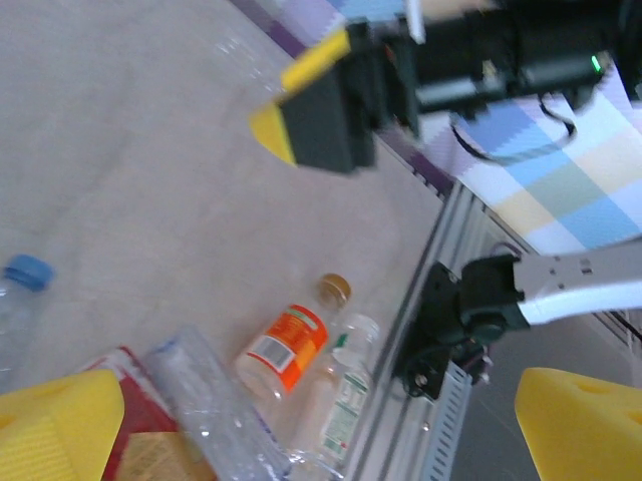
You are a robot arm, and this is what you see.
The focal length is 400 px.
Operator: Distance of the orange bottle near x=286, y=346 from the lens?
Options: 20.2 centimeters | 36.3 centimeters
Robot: 36.3 centimeters
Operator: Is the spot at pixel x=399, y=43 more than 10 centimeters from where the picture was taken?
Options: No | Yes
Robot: Yes
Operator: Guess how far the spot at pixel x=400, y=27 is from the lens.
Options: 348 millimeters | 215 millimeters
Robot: 215 millimeters
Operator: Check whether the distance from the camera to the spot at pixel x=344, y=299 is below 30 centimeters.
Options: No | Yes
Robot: No
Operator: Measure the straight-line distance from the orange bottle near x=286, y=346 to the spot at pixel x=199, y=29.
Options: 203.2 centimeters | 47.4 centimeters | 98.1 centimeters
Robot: 47.4 centimeters
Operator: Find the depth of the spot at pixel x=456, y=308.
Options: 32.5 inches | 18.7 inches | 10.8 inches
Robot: 18.7 inches
